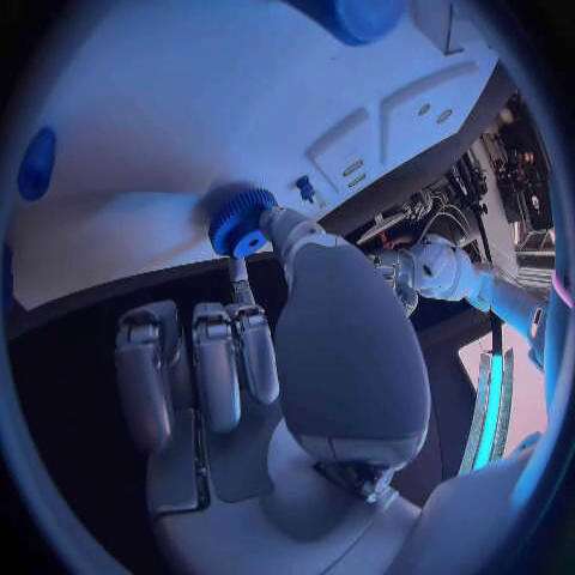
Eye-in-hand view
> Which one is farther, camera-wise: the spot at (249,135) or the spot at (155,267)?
spot at (155,267)
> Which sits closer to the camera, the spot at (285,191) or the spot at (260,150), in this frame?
spot at (260,150)
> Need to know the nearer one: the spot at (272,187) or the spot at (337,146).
spot at (337,146)
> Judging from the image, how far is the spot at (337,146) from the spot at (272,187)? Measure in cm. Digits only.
6.2
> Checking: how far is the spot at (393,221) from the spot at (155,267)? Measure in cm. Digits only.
166.3
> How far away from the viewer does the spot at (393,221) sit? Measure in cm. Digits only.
123.6
